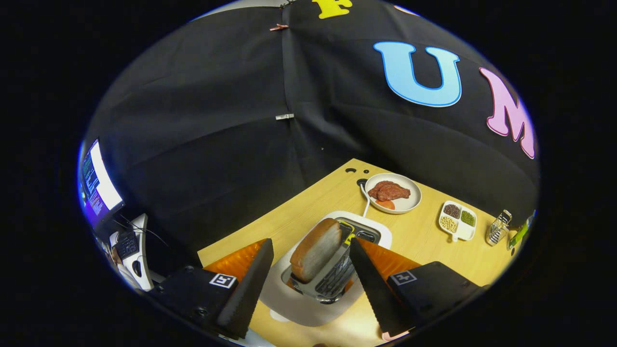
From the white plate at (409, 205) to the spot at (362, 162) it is 38.0 centimeters.
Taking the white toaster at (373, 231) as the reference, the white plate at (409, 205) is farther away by 23.8 centimeters.
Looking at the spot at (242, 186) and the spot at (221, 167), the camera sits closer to the spot at (221, 167).
